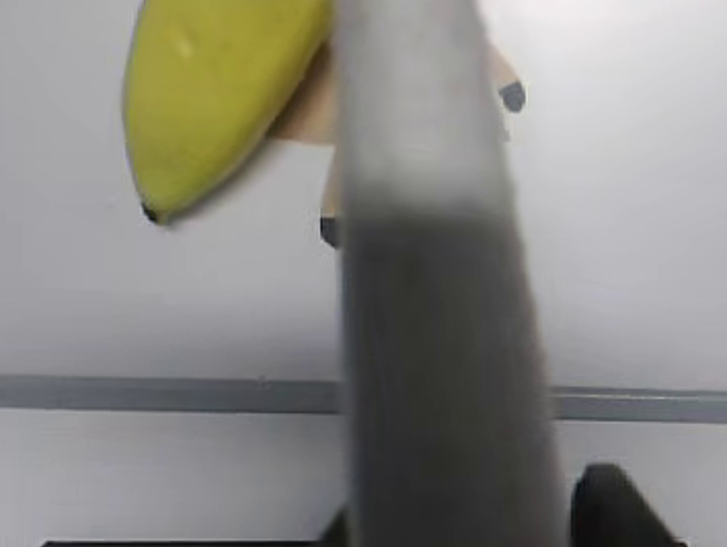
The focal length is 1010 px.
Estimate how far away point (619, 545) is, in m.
0.10
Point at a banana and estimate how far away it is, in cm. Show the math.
Location: (233, 27)
Edge pixels: (137, 20), (309, 63)
Span in pixels = √((309 − 137)² + (63 − 20)²) = 177 px
Actual span ≈ 3.2 cm
Distance = focal length × actual span / span in pixels = 1010 × 3.2 / 177 = 18.3 cm
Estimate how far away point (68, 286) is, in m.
0.23
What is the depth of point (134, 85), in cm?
19.7
